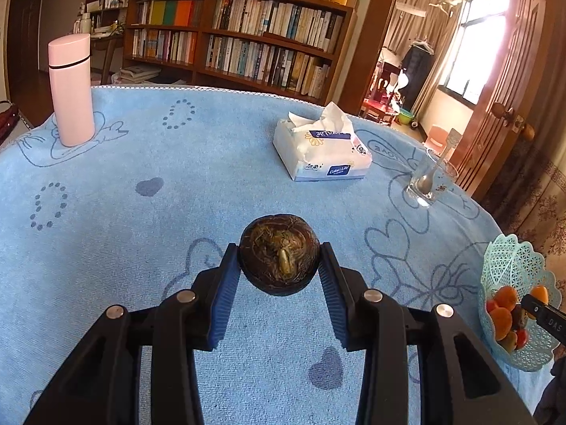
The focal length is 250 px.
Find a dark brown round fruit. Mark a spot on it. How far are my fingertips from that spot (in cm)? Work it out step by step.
Where the fingertips would meet: pixel (278, 250), depth ≈ 13.1 cm
Dark brown round fruit: pixel (278, 246), depth ≈ 10.5 cm
Ahead = object depth − fingertip depth = 10.5 − 13.1 = -2.6 cm
Right of the fingertips ≈ 0.0 cm
Down from the fingertips ≈ -0.8 cm
Total distance = √(ahead² + right² + down²) = √((-2.6)² + 0.0² + (-0.8)²) = 2.7 cm
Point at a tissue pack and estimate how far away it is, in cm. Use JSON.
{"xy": [322, 149], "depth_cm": 31.2}
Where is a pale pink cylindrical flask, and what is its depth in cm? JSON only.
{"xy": [74, 127], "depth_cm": 25.2}
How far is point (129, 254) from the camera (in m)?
0.181
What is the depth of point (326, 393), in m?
0.134
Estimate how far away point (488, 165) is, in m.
0.595
